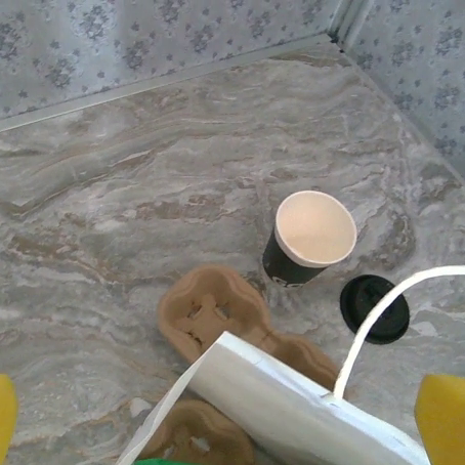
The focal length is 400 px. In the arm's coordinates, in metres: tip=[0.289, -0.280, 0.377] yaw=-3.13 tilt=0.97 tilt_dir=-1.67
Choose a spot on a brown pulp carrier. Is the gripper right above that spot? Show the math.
Brown pulp carrier: at (196, 446)
Going straight down, the gripper lands at: (160, 455)
Error right in the image ~ 0.035 m
Error up in the image ~ 0.010 m
Image right, in the arm's axes = (cos(yaw), sin(yaw)) = (cos(-3.13), sin(-3.13)) = (-1.000, -0.012)
Image up, in the arm's axes = (-sin(yaw), cos(yaw)) = (0.012, -1.000)
Move = error right * image right + error up * image up = 0.035 * (-1.000, -0.012) + 0.010 * (0.012, -1.000) = (-0.035, -0.010) m
New position = tip + move = (0.289, -0.280) + (-0.035, -0.010) = (0.254, -0.290) m
Length of the move = sqrt((-0.035)**2 + (-0.010)**2) = 0.036 m
Lined up (within 0.02 m)? 0.036 >= 0.02, so no
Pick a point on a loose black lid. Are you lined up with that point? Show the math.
Loose black lid: at (364, 296)
Going straight down, the gripper lands at: (160, 455)
Error right in the image ~ 0.238 m
Error up in the image ~ 0.177 m
Image right, in the arm's axes = (cos(yaw), sin(yaw)) = (cos(-3.13), sin(-3.13)) = (-1.000, -0.012)
Image up, in the arm's axes = (-sin(yaw), cos(yaw)) = (0.012, -1.000)
Move = error right * image right + error up * image up = 0.238 * (-1.000, -0.012) + 0.177 * (0.012, -1.000) = (-0.236, -0.180) m
New position = tip + move = (0.289, -0.280) + (-0.236, -0.180) = (0.053, -0.460) m
Length of the move = sqrt((-0.236)**2 + (-0.180)**2) = 0.297 m
Lined up (within 0.02 m)? 0.297 >= 0.02, so no
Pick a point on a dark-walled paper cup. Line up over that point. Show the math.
Dark-walled paper cup: at (312, 236)
Going straight down, the gripper lands at: (160, 455)
Error right in the image ~ 0.140 m
Error up in the image ~ 0.201 m
Image right, in the arm's axes = (cos(yaw), sin(yaw)) = (cos(-3.13), sin(-3.13)) = (-1.000, -0.012)
Image up, in the arm's axes = (-sin(yaw), cos(yaw)) = (0.012, -1.000)
Move = error right * image right + error up * image up = 0.140 * (-1.000, -0.012) + 0.201 * (0.012, -1.000) = (-0.138, -0.203) m
New position = tip + move = (0.289, -0.280) + (-0.138, -0.203) = (0.151, -0.483) m
Length of the move = sqrt((-0.138)**2 + (-0.203)**2) = 0.245 m
Lined up before moving (within 0.02 m)? 0.245 >= 0.02, so no
